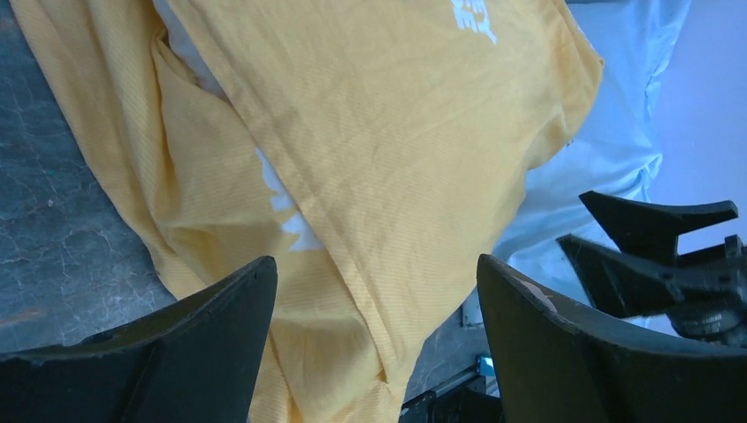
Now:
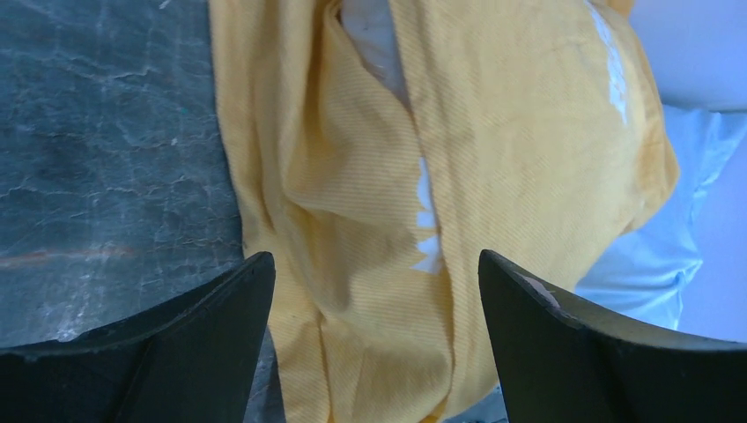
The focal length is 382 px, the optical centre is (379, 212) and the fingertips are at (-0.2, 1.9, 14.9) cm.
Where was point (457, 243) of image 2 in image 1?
[322, 214]
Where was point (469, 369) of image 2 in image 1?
[386, 323]
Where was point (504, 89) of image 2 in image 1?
[319, 57]
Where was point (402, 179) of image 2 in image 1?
[245, 173]
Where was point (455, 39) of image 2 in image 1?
[247, 28]
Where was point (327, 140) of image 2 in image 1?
[174, 160]
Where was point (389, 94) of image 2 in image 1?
[213, 98]
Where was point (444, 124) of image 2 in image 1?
[266, 110]
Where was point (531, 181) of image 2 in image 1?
[381, 132]
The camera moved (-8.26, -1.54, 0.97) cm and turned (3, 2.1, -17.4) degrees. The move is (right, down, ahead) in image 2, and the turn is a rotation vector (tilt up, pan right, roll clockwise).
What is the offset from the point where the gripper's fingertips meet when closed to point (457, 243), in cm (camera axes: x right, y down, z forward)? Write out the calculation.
Match in image 1: (322, 214)
Lens distortion: small
With the camera's turn undone = (322, 214) rotated by (-3, -2.1, 17.4) degrees = (307, 214)
Disparity in x = 307 - 457 = -150 px
Pixels from centre = 307 - 379 = -72 px
Depth = (focal length * move right - pixels from centre * move ahead) / disparity = (382 * (-8.26) - (-72) * 0.97) / (-150) = (-3155.32 - (-69.84)) / (-150) = -3085.48 / (-150) = 20.6 cm
Right of the camera = (x - centre x) * depth / focal length = (457 - 379) * 20.6 / 382 = 4.2 cm
Down from the camera = (y - centre y) * depth / focal length = (243 - 212) * 20.6 / 382 = 1.7 cm
From the fingertips = (right, down, depth) - fingertips = (4.2, 1.7, 20.6) - (-0.2, 1.9, 14.9) = (4.4, -0.2, 5.7) cm
Would closing now pinch that exact spot? no
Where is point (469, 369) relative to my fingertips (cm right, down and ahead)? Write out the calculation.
Match in image 1: (386, 323)
Lens distortion: small
With the camera's turn undone = (386, 323) rotated by (-3, -2.1, 17.4) degrees = (335, 340)
Disparity in x = 335 - 469 = -134 px
Pixels from centre = 335 - 379 = -44 px
Depth = (focal length * move right - pixels from centre * move ahead) / disparity = (382 * (-8.26) - (-44) * 0.97) / (-134) = (-3155.32 - (-42.68)) / (-134) = -3112.64 / (-134) = 23.2 cm
Right of the camera ≈ 5.6 cm
Down from the camera ≈ 9.7 cm
From the fingertips = (right, down, depth) - fingertips = (5.6, 9.7, 23.2) - (-0.2, 1.9, 14.9) = (5.8, 7.8, 8.3) cm
Would closing now pinch that exact spot? no
